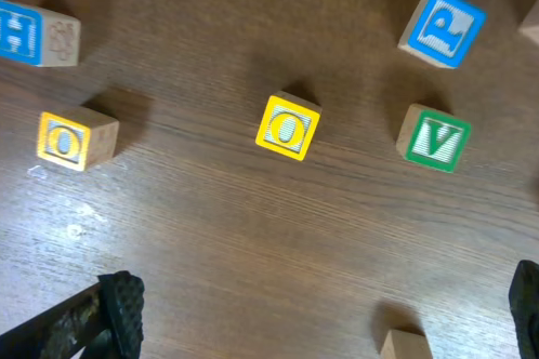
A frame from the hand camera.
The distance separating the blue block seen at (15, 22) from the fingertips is 8.9 in.
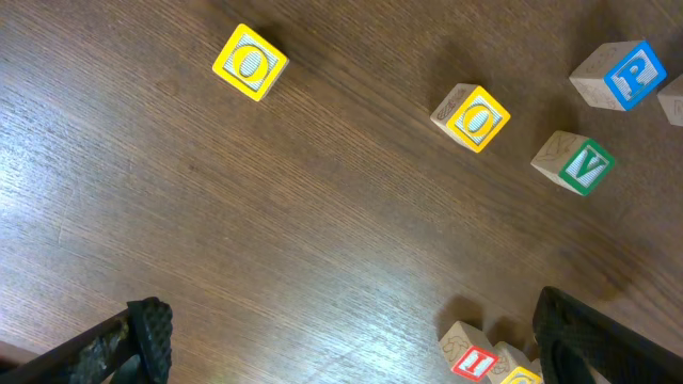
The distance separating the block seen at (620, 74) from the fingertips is 9.2 in.
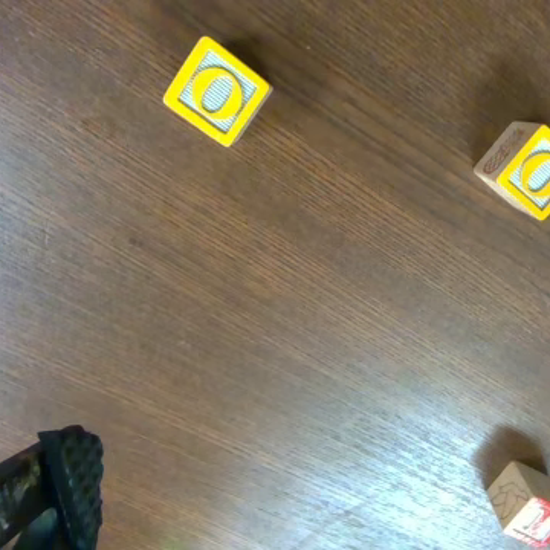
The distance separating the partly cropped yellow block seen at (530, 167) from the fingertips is 6.3 in.
